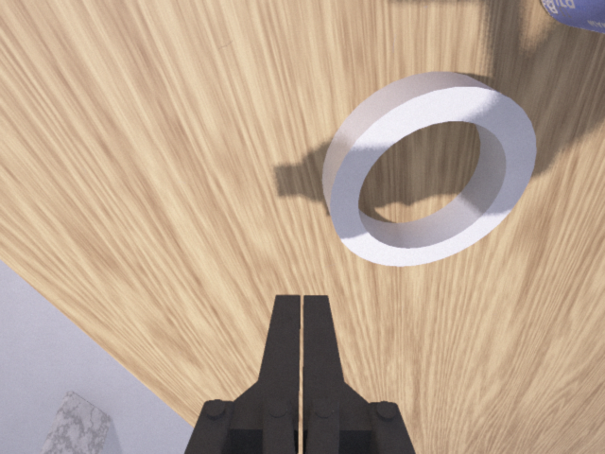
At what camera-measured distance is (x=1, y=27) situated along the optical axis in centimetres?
12.6

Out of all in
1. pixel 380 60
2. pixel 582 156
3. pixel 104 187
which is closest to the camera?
pixel 380 60

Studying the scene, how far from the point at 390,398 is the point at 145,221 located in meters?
0.33

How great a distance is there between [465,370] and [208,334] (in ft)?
0.90

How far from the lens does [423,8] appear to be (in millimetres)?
139

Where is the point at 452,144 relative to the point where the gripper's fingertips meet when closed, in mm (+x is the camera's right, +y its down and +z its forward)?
(82, -78, 52)

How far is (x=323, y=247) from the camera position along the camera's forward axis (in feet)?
0.72

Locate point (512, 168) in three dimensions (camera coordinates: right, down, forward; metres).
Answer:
(0.105, -0.029, 0.167)

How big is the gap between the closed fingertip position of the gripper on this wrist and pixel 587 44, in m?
0.18

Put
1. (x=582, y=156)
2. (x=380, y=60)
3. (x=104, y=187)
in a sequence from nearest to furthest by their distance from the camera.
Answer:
(x=380, y=60)
(x=104, y=187)
(x=582, y=156)

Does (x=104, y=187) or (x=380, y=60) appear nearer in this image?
(x=380, y=60)

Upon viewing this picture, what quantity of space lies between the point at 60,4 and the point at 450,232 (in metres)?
0.21

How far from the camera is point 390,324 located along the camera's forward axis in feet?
0.93

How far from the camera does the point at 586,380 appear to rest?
1.363 ft

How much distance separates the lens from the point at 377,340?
0.30 meters

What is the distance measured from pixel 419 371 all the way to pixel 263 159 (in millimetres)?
288

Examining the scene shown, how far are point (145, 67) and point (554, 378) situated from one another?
0.51 metres

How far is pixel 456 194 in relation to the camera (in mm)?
204

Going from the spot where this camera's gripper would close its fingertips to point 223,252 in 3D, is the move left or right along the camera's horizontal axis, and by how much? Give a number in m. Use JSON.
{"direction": "left", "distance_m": 0.050}

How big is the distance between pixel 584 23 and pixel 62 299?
1.012 feet

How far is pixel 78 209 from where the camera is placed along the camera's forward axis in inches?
7.05

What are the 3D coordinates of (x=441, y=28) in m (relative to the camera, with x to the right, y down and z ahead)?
(0.061, -0.086, 0.145)

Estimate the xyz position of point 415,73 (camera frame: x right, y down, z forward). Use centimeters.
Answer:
(5.3, -7.2, 15.5)

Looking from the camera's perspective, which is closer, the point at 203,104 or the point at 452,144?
the point at 203,104

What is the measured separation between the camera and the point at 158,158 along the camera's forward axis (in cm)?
16.6
